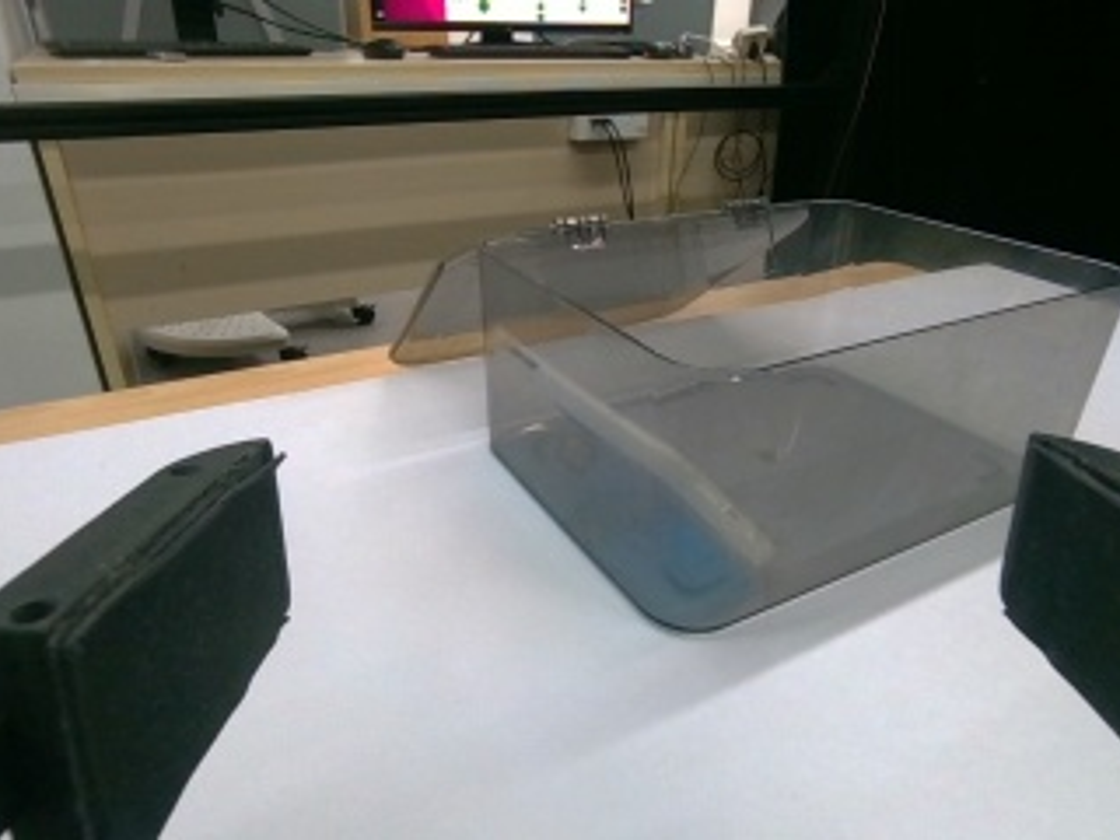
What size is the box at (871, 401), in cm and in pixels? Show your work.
True size ≈ 25.2 cm
Edges: (491, 440), (1090, 380)
Size in the image = √((1090 - 491)² + (440 - 380)²) = 602 px
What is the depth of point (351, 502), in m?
0.32
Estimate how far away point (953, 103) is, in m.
1.48
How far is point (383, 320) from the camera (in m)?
2.22
